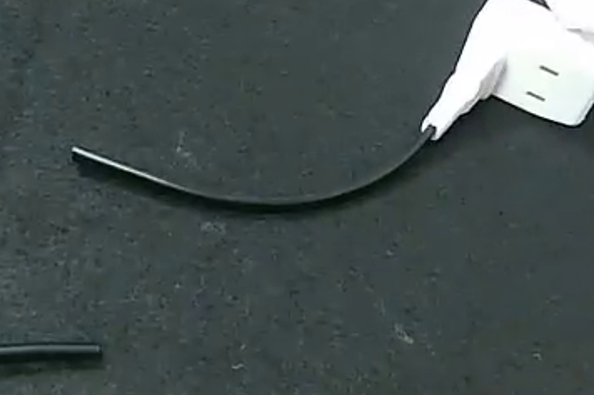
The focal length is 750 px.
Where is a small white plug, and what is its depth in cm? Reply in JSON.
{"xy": [523, 59], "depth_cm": 25.5}
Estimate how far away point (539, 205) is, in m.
0.237
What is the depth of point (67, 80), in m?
0.236
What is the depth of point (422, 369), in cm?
20.0
